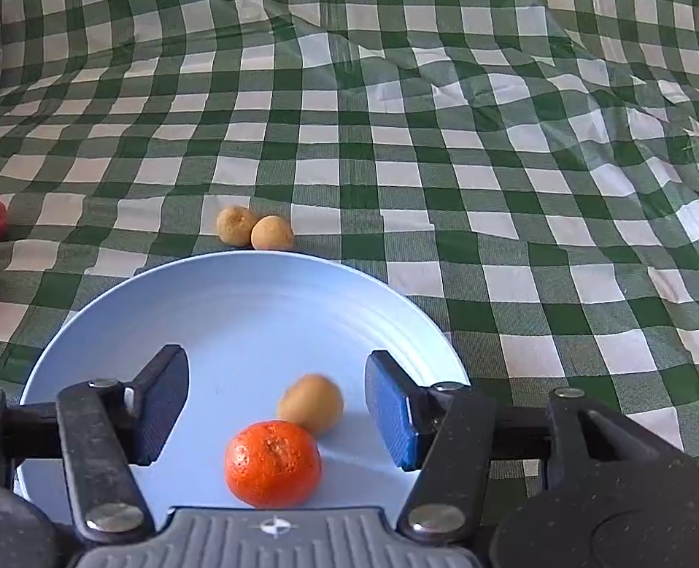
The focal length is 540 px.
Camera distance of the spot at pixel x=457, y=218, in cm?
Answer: Approx. 37.4 cm
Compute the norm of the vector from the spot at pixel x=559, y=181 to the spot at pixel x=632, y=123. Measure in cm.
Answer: Approx. 10.9 cm
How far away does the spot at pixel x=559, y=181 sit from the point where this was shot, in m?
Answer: Approx. 0.415 m
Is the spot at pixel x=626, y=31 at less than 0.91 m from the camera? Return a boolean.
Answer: True
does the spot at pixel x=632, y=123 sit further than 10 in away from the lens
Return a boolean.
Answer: True
